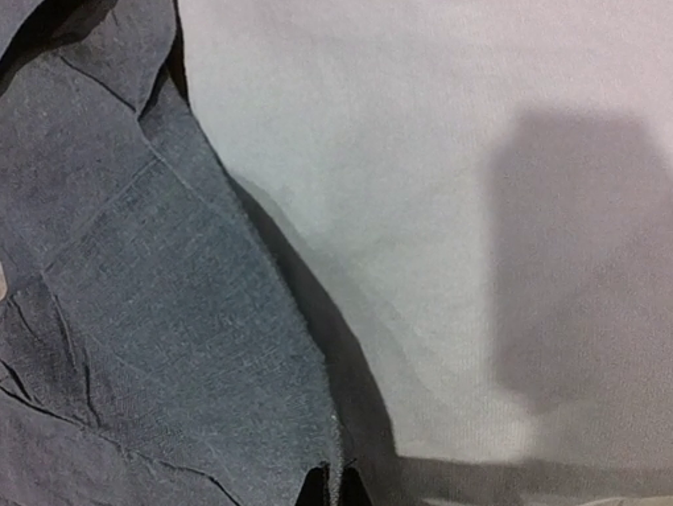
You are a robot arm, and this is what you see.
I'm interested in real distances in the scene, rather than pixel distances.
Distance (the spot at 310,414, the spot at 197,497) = 0.069 m
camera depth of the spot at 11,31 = 0.141 m
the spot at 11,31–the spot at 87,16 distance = 0.041 m
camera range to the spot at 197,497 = 0.148 m
